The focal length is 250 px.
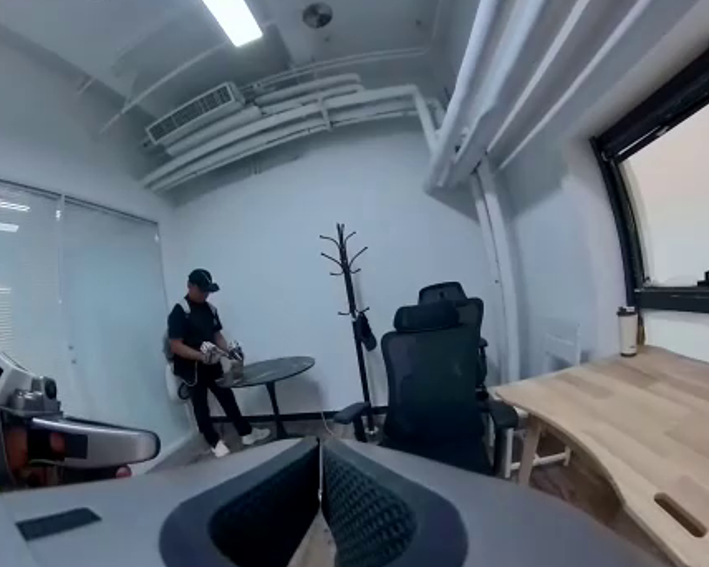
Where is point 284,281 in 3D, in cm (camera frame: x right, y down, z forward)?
(-64.7, -3.1, 226.5)

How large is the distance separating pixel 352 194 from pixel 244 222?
3.523 feet

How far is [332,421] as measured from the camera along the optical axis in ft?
6.948

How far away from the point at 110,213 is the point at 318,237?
186.3 cm

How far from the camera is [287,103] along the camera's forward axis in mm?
1869

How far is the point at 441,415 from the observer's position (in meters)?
1.059

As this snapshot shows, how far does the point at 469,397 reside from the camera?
3.472 feet

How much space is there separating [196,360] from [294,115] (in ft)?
6.872

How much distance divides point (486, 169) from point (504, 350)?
1377mm

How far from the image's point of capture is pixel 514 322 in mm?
1700

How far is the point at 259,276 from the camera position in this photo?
2288 mm

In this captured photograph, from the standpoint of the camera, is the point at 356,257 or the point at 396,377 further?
the point at 356,257

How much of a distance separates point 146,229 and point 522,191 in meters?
3.228

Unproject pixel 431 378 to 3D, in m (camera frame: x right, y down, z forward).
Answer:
(0.387, 0.460, 1.164)

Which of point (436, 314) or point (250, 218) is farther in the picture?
point (250, 218)

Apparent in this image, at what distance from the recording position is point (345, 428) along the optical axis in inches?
77.78

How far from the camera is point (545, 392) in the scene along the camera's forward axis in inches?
26.02

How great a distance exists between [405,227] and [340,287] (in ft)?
2.518

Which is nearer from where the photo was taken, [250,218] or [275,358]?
[275,358]

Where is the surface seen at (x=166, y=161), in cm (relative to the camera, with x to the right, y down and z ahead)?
(-195.1, -137.1, 216.9)

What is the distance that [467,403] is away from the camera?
1045 millimetres
